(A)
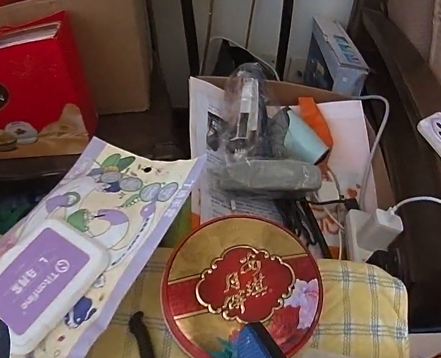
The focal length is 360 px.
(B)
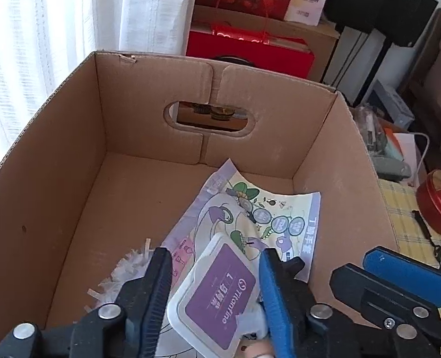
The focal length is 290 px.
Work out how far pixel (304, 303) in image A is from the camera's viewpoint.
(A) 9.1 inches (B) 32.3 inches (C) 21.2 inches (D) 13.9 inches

A

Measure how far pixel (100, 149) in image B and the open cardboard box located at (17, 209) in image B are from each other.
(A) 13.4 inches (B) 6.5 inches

B

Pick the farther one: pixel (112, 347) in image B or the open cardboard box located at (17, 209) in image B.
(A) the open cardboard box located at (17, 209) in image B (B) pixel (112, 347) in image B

A

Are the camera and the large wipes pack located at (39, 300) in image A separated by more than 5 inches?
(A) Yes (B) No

A

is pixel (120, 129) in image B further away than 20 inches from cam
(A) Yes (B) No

B

